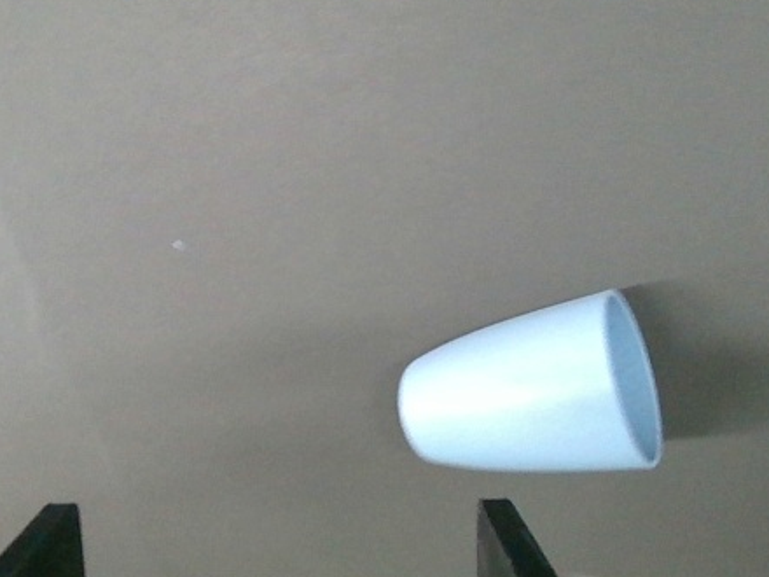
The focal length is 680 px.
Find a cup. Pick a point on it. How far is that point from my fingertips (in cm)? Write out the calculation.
Where the fingertips would meet: pixel (282, 545), depth ~ 16.4 cm
Cup: pixel (542, 390), depth ~ 28.2 cm
Ahead = object depth - fingertip depth = 28.2 - 16.4 = 11.8 cm
Right of the fingertips ~ 10.1 cm
Down from the fingertips ~ -2.0 cm
Straight-line distance = sqrt(ahead**2 + right**2 + down**2) = sqrt(11.8**2 + 10.1**2 + (-2.0)**2) = 15.7 cm
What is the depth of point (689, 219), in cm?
30.5
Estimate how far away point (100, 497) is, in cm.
52.4
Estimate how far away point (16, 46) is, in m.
0.428
